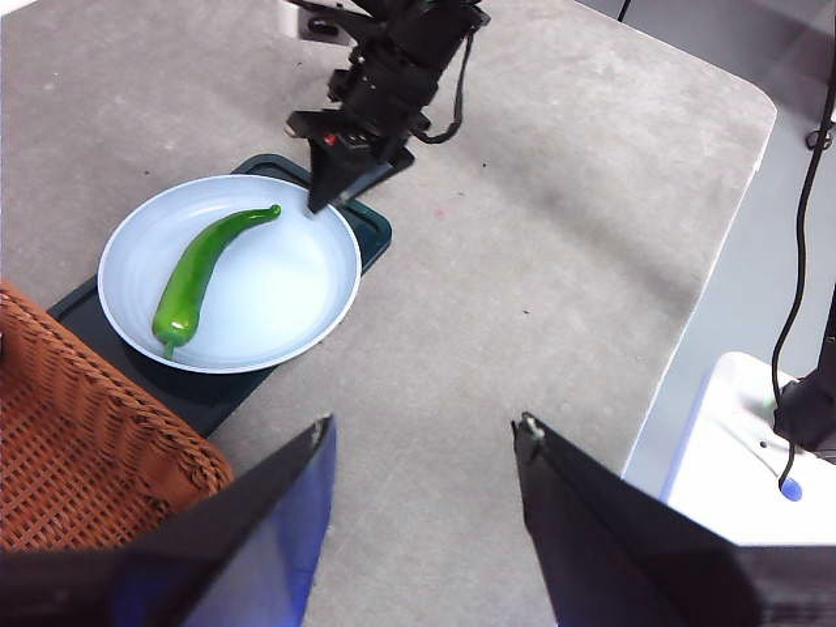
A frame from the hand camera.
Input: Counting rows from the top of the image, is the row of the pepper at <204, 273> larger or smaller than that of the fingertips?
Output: Smaller.
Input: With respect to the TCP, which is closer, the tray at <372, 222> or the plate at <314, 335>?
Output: The plate.
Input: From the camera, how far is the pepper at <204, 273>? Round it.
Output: Approximately 0.47 metres.
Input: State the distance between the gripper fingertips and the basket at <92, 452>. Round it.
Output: Approximately 0.35 metres.
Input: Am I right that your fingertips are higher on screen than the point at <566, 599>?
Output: Yes.
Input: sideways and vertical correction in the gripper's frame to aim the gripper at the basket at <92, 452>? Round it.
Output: Left by 0.22 metres, down by 0.15 metres.
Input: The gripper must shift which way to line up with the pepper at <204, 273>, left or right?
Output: Left.
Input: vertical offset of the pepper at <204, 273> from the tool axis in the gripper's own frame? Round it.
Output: Down by 0.06 metres.
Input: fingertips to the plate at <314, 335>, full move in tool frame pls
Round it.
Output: Left by 0.09 metres, down by 0.11 metres, forward by 0.31 metres.
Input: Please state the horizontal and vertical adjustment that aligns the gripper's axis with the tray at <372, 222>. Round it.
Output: Left by 0.05 metres, down by 0.04 metres.
